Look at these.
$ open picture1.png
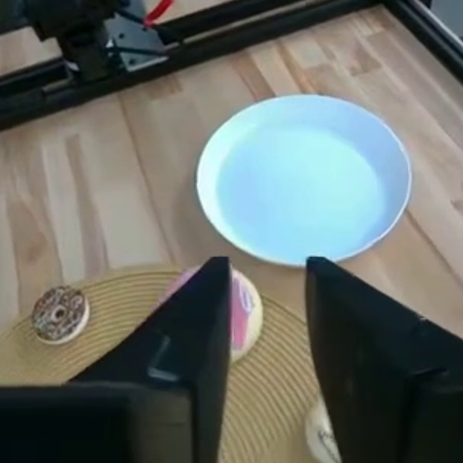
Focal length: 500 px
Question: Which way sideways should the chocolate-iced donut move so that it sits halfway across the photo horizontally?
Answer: right

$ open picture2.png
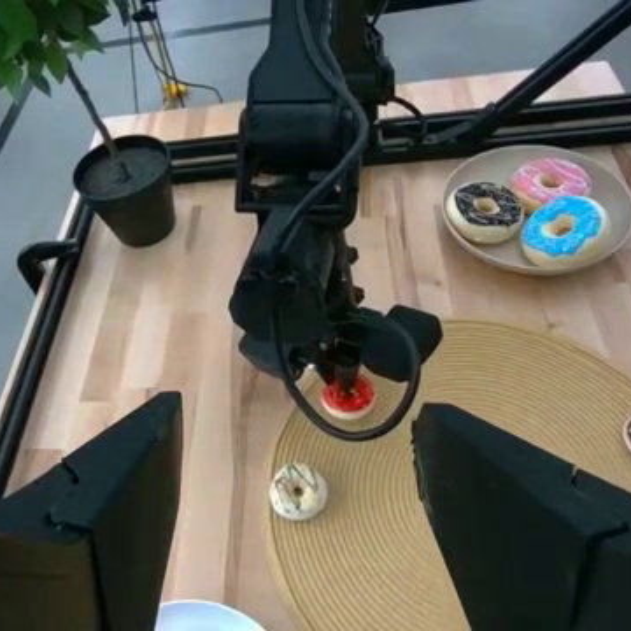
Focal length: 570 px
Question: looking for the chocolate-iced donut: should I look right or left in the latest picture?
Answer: right

